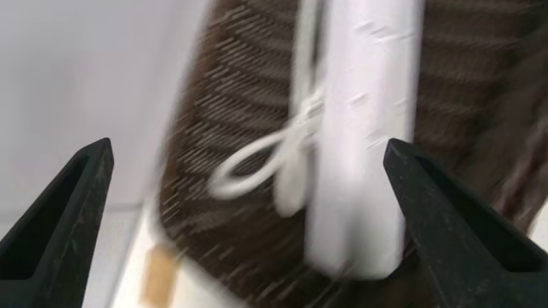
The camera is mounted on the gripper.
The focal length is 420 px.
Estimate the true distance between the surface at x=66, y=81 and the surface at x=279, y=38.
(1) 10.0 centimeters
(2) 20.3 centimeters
(2)

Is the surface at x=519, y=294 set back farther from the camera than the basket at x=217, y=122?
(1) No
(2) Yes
(1)

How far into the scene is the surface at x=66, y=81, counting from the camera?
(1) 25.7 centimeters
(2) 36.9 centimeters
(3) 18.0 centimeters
(2)

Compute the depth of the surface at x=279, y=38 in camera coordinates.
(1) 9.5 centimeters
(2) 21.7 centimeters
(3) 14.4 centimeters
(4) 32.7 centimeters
(4)

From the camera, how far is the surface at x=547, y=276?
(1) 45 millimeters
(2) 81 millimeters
(2)

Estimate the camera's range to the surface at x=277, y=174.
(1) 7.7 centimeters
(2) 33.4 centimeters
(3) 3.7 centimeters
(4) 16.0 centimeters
(2)

